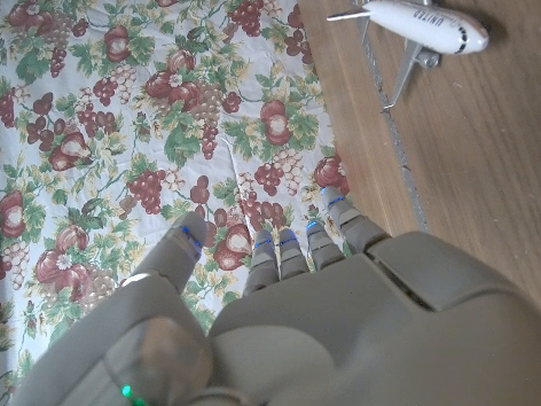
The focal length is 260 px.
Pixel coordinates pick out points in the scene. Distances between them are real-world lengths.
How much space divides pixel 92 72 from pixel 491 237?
30.88 inches

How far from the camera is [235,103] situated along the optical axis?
57.2 cm

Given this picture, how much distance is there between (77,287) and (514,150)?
0.681 meters

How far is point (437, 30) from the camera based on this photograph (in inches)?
5.30

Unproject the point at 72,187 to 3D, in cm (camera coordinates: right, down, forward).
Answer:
(-42.0, -2.9, 57.9)

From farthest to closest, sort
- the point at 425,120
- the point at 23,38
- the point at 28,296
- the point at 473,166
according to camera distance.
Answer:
1. the point at 23,38
2. the point at 28,296
3. the point at 425,120
4. the point at 473,166

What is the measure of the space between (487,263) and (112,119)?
69.0 cm

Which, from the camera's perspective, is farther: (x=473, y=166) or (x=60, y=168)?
(x=60, y=168)

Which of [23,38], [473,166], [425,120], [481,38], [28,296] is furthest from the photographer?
[23,38]

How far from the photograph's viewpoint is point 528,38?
4.28 inches

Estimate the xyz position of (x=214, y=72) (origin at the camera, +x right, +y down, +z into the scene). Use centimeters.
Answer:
(-12.2, -26.6, 59.0)

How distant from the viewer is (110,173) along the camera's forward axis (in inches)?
22.61

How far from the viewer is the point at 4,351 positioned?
535 mm

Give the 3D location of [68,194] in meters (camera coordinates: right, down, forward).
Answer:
(-0.428, -0.016, 0.577)

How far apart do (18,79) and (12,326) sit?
1.669 feet

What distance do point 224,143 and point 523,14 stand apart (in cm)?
49.7

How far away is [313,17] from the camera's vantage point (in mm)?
477

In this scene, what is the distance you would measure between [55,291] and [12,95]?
44.3 cm

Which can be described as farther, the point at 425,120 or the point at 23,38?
the point at 23,38

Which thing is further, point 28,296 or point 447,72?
point 28,296

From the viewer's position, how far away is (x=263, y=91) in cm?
57.0

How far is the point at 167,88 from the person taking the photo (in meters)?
0.598

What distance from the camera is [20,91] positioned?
0.643 meters
